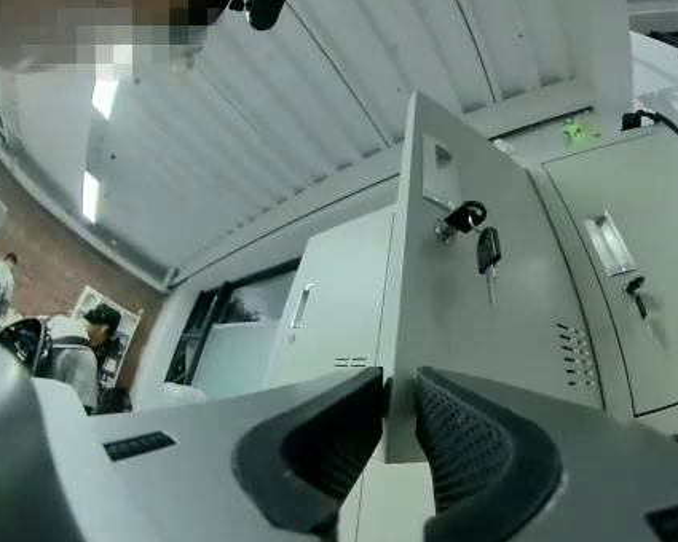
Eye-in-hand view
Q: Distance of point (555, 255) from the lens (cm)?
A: Around 22.5 cm.
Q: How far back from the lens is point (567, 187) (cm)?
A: I'd say 26.1 cm.
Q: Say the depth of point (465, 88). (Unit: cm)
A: About 99.7 cm.
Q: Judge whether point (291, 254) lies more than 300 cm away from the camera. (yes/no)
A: No.
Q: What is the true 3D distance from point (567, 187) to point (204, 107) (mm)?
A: Best guess: 2091 mm.
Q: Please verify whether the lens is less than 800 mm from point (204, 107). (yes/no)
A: No.
